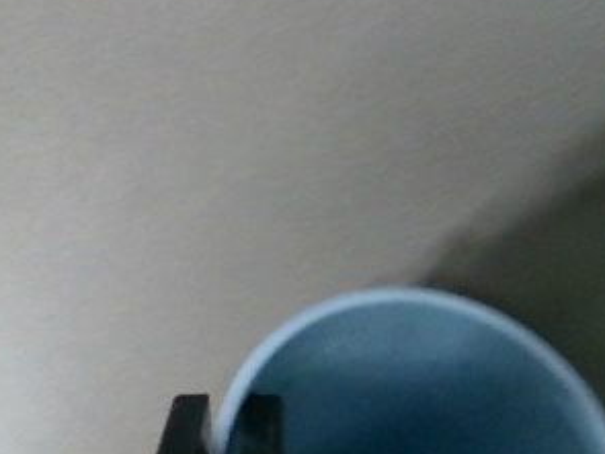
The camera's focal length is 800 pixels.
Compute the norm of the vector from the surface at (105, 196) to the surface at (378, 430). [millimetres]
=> Approximately 100 mm.
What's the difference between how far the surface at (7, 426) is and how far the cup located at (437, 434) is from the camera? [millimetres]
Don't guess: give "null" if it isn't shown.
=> Depth difference is 176 mm.
